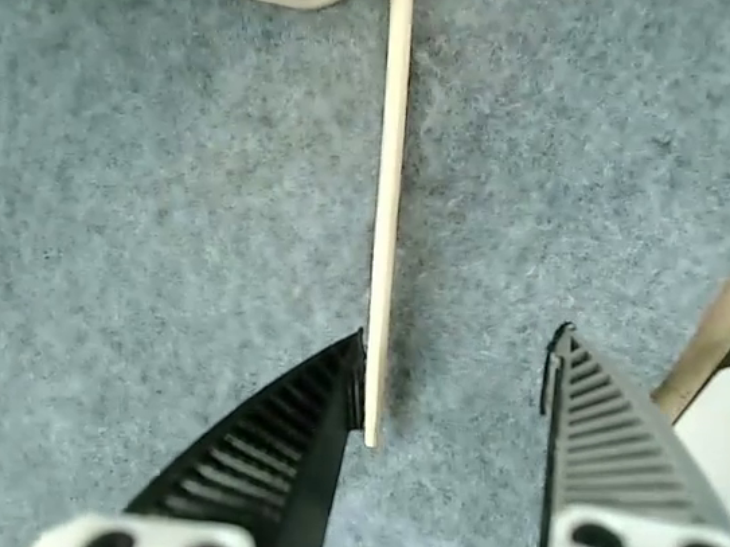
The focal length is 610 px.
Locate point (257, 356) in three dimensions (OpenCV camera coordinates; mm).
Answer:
(-35, 27, 200)

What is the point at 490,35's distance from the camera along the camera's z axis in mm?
151

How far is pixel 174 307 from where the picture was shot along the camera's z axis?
0.653 ft

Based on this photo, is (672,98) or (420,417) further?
(420,417)

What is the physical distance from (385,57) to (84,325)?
0.439 ft

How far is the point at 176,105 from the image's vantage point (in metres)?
0.17

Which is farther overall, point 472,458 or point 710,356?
point 472,458

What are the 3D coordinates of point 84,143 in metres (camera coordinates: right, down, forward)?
(-0.083, -0.039, 0.182)

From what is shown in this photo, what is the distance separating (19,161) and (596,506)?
18.5cm

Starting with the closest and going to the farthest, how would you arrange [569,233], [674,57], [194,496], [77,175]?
[194,496]
[674,57]
[569,233]
[77,175]

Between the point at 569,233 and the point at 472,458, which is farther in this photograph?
the point at 472,458

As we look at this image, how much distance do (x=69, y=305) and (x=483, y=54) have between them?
0.504ft

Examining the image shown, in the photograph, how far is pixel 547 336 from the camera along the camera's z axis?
0.586 feet

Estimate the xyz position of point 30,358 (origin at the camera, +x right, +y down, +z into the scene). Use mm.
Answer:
(-117, 30, 218)

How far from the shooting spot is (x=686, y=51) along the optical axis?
14.4cm

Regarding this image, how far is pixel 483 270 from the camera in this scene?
17.5cm

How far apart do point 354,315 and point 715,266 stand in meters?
0.10

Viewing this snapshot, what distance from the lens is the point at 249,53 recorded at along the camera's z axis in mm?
164

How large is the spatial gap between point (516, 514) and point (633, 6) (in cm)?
15.8

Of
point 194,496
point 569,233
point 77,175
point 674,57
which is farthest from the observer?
point 77,175

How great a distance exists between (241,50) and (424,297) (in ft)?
0.28

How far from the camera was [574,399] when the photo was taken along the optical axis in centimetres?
10.3

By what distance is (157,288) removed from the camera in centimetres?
19.7
